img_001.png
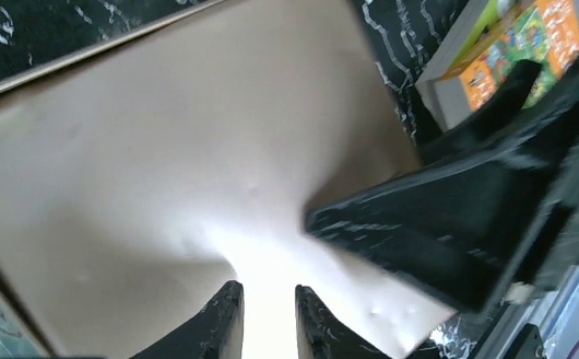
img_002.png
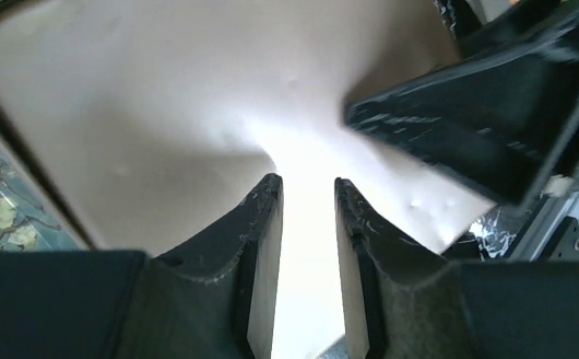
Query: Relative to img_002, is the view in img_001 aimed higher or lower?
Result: higher
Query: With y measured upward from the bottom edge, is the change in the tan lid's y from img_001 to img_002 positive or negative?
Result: positive
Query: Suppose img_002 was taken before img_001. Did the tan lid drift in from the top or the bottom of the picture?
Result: the top
